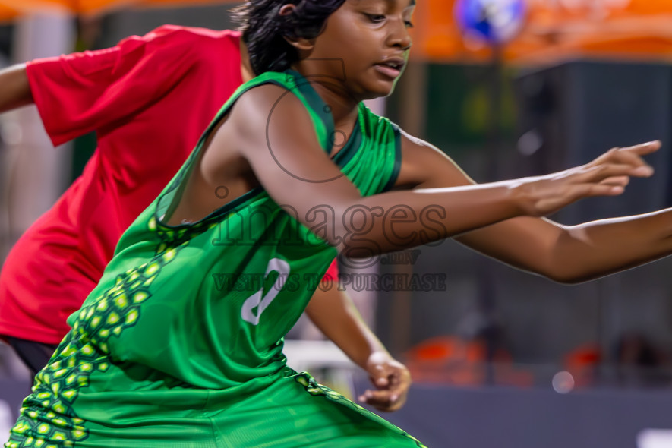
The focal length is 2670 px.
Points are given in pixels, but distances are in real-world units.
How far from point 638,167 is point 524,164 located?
10.6 m

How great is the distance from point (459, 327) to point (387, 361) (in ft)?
53.0

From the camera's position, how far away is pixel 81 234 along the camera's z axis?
6258 millimetres

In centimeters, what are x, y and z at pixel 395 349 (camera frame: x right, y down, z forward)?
(39, 81, 1728)

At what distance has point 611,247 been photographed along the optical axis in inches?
201

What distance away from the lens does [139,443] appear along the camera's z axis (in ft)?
16.2

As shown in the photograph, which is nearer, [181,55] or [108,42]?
[181,55]

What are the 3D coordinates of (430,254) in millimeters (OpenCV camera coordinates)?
(729, 238, 20635)

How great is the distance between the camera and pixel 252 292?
16.6 feet

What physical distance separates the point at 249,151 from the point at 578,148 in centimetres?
923

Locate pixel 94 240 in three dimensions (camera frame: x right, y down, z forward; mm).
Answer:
(-566, 38, 6247)

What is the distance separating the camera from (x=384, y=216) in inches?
179

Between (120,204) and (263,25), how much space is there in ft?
3.99

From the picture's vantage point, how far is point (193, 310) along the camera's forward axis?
4.98m

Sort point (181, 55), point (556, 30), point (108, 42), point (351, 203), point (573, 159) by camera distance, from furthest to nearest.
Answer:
point (108, 42)
point (556, 30)
point (573, 159)
point (181, 55)
point (351, 203)

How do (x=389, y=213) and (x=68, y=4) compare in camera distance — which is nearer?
(x=389, y=213)

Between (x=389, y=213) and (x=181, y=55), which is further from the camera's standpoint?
(x=181, y=55)

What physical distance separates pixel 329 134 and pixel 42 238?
1536 millimetres

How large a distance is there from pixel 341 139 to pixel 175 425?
64 centimetres

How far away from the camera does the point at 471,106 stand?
75.1 feet

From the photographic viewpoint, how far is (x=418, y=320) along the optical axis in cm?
2233

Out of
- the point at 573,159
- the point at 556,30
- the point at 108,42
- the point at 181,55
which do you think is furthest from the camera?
the point at 108,42

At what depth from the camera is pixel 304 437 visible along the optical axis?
5118 mm
